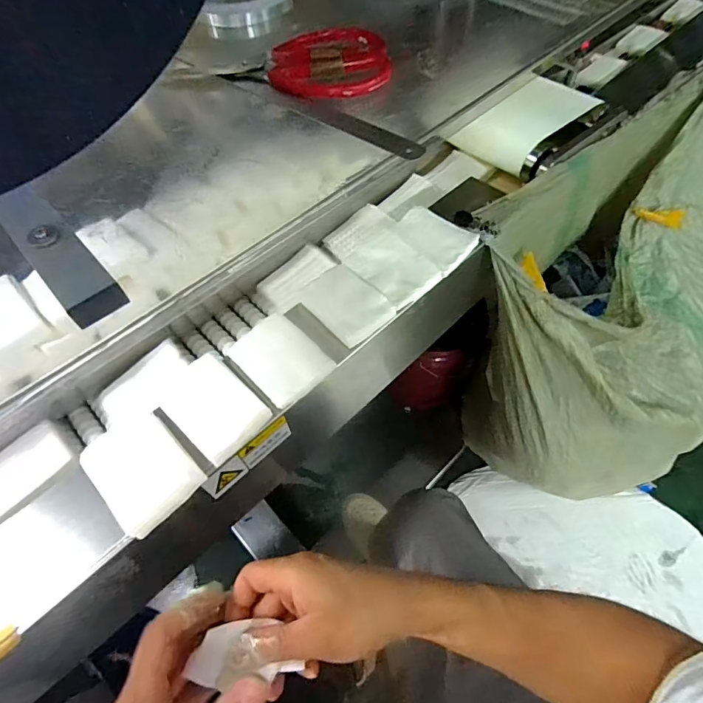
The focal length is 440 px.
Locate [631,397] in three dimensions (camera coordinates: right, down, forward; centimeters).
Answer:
(50.1, 8.3, 78.7)

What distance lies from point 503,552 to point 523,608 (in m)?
0.983

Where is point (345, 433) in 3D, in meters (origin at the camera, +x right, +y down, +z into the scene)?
(-0.019, 0.256, 1.364)

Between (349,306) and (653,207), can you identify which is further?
(653,207)

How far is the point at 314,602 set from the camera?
328mm

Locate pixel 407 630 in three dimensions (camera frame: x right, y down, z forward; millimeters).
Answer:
(41, 204, 322)

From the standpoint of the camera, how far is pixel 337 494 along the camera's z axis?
1.340 m

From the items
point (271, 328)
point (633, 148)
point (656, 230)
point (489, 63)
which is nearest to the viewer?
point (271, 328)

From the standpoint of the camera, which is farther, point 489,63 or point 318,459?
point 318,459

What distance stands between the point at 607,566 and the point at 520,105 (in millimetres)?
1153

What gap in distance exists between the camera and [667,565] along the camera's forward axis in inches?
45.62

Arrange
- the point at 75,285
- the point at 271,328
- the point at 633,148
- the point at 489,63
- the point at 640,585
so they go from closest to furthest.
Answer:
the point at 75,285, the point at 271,328, the point at 489,63, the point at 633,148, the point at 640,585

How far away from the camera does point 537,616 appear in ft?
1.160

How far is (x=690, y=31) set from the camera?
1239 millimetres

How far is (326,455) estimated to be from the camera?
53.19 inches

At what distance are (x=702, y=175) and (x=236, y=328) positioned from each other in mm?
961

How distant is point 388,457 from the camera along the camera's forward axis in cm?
136.1

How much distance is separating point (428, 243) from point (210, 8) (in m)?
0.327

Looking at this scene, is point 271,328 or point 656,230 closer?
point 271,328

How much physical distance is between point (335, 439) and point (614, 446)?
750 millimetres

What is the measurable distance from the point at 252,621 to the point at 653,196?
100.6cm

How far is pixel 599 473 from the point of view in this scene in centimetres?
98.0

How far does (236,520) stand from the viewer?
1139mm
